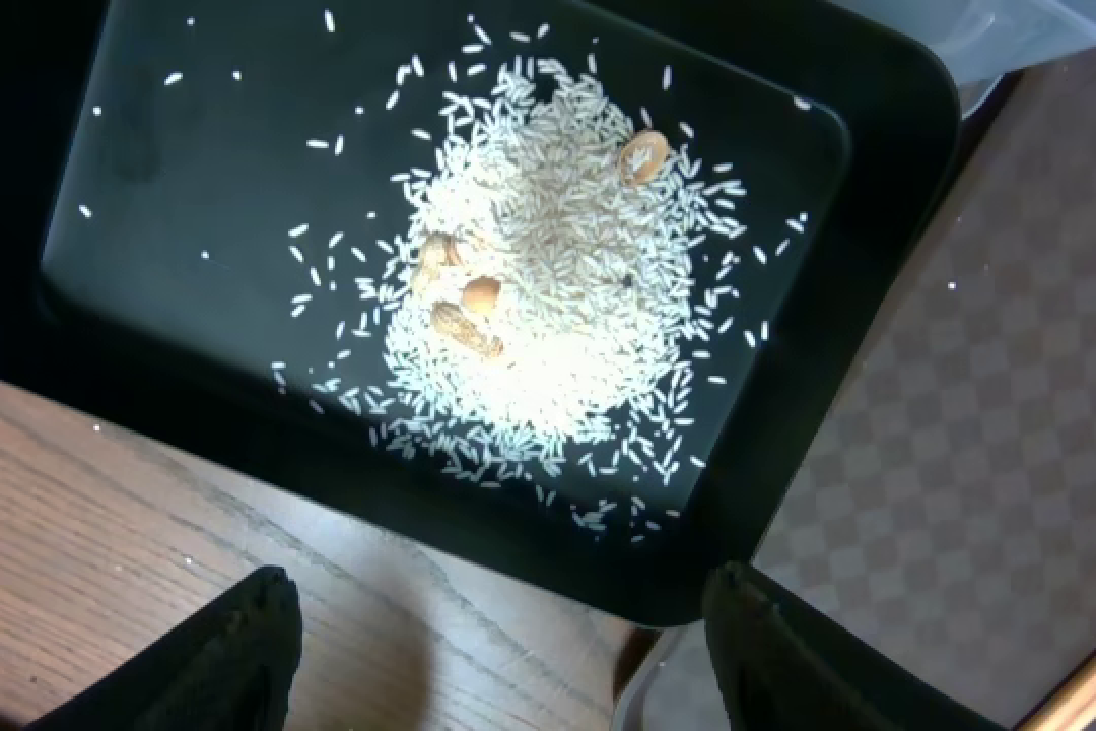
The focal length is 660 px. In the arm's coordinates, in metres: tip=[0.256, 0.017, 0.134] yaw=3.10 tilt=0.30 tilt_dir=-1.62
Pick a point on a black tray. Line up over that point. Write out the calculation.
Black tray: pixel (74, 303)
Spot straight below the gripper: (493, 402)
Offset right in the image ≈ -0.150 m
Offset up in the image ≈ 0.034 m
Image right, in the arm's axes = (cos(yaw), sin(yaw)) = (cos(3.10), sin(3.10)) = (-0.999, 0.042)
Image up, in the arm's axes = (-sin(yaw), cos(yaw)) = (-0.042, -0.999)
Move = offset right × image right + offset up × image up = -0.150 × (-0.999, 0.042) + 0.034 × (-0.042, -0.999) = (0.148, -0.040) m
Target = tip + move = (0.256, 0.017) + (0.148, -0.040) = (0.404, -0.023) m
Distance to move = √(0.148² + (-0.040)²) = 0.153 m
Lined up already (within 0.02 m)? 0.153 ≥ 0.02, so no
